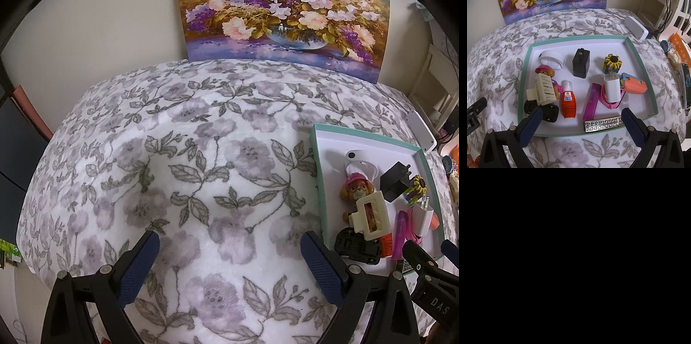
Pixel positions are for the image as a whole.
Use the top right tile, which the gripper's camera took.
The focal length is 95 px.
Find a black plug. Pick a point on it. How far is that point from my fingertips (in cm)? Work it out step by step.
Where the fingertips would meet: pixel (581, 106), depth ≈ 12.9 cm
Black plug: pixel (580, 63), depth ≈ 17.4 cm
Ahead = object depth − fingertip depth = 17.4 − 12.9 = 4.5 cm
Right of the fingertips ≈ -0.2 cm
Down from the fingertips ≈ -6.7 cm
Total distance = √(ahead² + right² + down²) = √(4.5² + (-0.2)² + (-6.7)²) = 8.1 cm
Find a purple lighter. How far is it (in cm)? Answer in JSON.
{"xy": [592, 102], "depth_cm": 18.3}
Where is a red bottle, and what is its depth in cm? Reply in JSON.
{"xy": [568, 102], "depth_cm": 17.3}
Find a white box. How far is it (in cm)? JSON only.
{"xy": [636, 29], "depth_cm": 27.3}
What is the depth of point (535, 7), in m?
0.34
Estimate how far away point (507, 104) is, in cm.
18.8
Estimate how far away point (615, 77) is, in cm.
15.8
